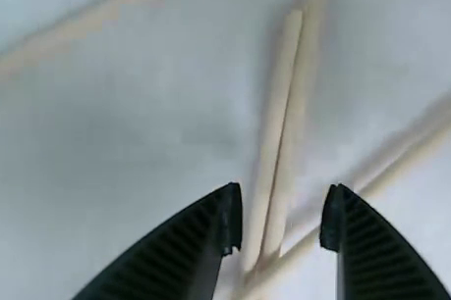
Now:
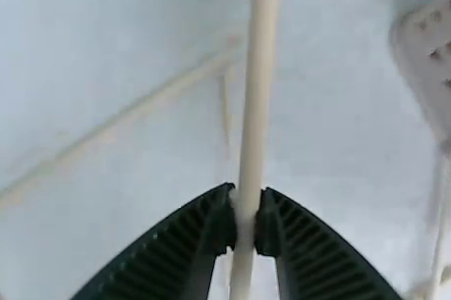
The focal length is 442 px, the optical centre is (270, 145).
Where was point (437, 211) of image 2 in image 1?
out of view
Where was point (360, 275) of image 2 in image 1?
on the gripper
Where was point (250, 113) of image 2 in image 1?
moved
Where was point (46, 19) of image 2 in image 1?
out of view
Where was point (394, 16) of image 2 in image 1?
out of view
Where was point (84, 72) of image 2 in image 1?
out of view
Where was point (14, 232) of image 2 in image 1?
out of view
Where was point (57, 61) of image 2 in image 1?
out of view
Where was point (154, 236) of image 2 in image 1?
on the gripper
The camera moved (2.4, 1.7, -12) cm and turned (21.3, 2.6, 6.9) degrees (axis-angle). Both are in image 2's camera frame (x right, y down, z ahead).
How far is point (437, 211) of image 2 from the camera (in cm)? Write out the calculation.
In image 1: out of view, so can't triangulate
Depth by eye ≈ 25.4 cm
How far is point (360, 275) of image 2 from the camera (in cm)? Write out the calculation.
In image 1: it moves with the camera, so can't triangulate
Depth by eye ≈ 9.6 cm
